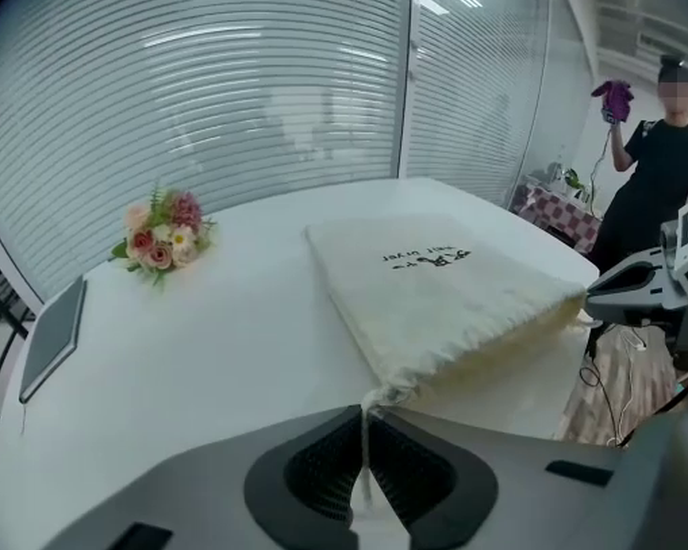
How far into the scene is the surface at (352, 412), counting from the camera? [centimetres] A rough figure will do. 9
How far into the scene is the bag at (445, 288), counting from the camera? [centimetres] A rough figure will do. 20
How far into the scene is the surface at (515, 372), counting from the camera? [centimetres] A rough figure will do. 13
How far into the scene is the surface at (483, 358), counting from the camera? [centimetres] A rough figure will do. 14
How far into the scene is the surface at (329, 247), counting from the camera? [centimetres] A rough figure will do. 28
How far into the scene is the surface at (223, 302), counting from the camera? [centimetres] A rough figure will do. 20
